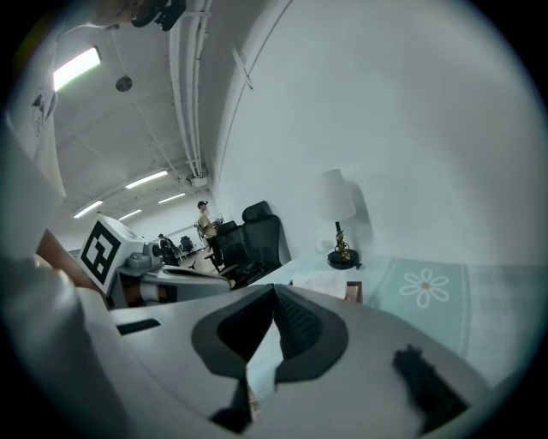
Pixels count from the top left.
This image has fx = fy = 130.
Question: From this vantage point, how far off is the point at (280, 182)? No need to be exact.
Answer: 92 centimeters.

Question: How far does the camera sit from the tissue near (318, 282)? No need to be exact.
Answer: 29 centimeters.

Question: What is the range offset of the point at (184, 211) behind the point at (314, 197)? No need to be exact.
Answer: 373 centimeters.

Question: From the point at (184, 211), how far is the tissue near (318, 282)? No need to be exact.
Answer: 549 centimeters.

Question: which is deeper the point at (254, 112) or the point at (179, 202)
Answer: The point at (179, 202).

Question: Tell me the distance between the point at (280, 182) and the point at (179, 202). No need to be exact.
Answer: 515 centimeters.

